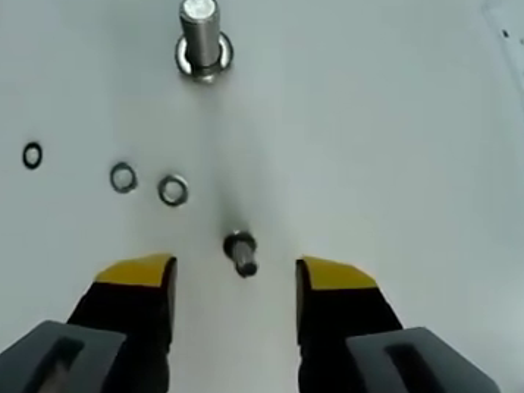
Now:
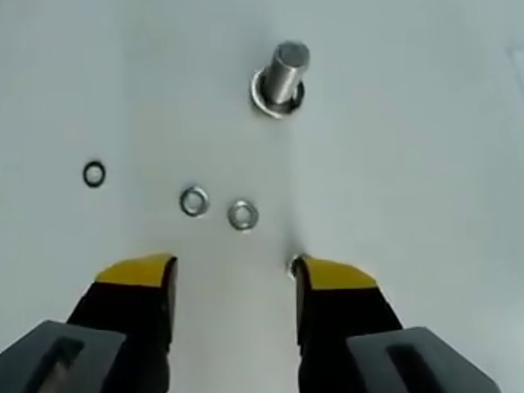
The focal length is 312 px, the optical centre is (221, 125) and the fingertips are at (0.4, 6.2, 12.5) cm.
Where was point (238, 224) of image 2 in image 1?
[168, 199]
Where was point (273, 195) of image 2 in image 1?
[207, 167]
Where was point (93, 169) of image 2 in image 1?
[31, 150]
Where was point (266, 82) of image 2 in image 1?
[189, 47]
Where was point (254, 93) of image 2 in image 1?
[182, 60]
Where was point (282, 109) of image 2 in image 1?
[210, 72]
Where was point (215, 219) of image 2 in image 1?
[145, 194]
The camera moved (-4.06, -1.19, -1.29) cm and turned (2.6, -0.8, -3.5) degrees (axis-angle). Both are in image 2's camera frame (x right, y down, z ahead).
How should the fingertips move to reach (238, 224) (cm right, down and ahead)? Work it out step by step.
Match in image 1: (168, 199)
Lens distortion: small
With the camera's turn undone = (168, 199) rotated by (-2.6, 0.8, 3.5) degrees = (167, 211)
Parallax in x = 167 - 238 = -71 px
Pixels from centre = 167 - 221 = -54 px
Depth = (focal length * move right - pixels from centre * move ahead) / parallax = (312 * (-4.06) - (-54) * (-1.29)) / (-71) = (-1266.72 - 69.66) / (-71) = -1336.38 / (-71) = 18.8 cm
Right of the camera ~ 1.0 cm
Down from the camera ~ 6.2 cm
Offset = (right, down, depth) - fingertips = (1.0, 6.2, 18.8) - (0.4, 6.2, 12.5) = (0.6, 0.0, 6.3) cm
Between the fingers? no
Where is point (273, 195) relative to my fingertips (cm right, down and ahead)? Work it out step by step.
Match in image 1: (207, 167)
Lens distortion: small
With the camera's turn undone = (207, 167) rotated by (-2.6, 0.8, 3.5) degrees = (208, 181)
Parallax in x = 208 - 273 = -65 px
Pixels from centre = 208 - 221 = -13 px
Depth = (focal length * move right - pixels from centre * move ahead) / parallax = (312 * (-4.06) - (-13) * (-1.29)) / (-65) = (-1266.72 - 16.77) / (-65) = -1283.49 / (-65) = 19.7 cm
Right of the camera ~ 3.4 cm
Down from the camera ~ 4.6 cm
Offset = (right, down, depth) - fingertips = (3.4, 4.6, 19.7) - (0.4, 6.2, 12.5) = (3.0, -1.6, 7.2) cm
Between the fingers? no
